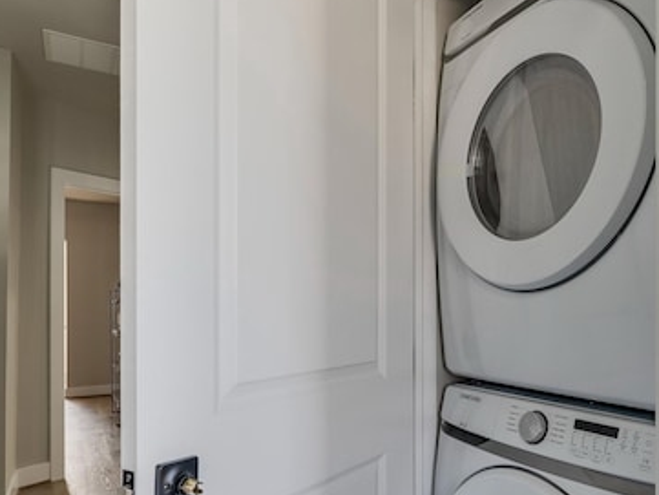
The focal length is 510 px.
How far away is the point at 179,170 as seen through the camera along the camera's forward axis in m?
0.73

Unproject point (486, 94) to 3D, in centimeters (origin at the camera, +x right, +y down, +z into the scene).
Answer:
(34, -32, 109)

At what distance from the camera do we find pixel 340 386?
977mm

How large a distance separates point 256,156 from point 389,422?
2.08ft

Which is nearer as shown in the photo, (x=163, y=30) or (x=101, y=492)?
(x=163, y=30)

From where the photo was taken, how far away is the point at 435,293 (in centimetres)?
121

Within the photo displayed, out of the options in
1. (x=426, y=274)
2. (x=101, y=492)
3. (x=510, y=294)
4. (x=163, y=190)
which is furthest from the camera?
(x=101, y=492)

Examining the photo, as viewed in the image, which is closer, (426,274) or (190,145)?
(190,145)

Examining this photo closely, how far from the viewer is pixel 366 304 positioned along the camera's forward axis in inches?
41.5

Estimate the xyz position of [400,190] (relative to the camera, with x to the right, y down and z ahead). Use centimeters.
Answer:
(17, -12, 116)

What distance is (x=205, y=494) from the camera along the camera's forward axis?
2.34ft

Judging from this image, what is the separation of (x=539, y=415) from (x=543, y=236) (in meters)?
0.35

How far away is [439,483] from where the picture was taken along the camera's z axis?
3.75 feet

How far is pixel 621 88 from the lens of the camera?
80 cm

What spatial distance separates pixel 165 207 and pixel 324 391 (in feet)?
1.47

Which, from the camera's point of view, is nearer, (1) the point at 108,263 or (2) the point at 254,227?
(2) the point at 254,227

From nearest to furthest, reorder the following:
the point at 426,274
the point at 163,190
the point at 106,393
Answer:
1. the point at 163,190
2. the point at 426,274
3. the point at 106,393

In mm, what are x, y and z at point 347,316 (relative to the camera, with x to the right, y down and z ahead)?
(40, 141, 1010)

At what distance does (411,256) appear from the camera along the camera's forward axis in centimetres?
118

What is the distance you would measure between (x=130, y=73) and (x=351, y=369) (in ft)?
2.06

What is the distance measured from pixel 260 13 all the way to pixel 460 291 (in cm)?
67

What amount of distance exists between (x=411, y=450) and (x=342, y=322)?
397mm

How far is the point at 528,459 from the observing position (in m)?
0.91
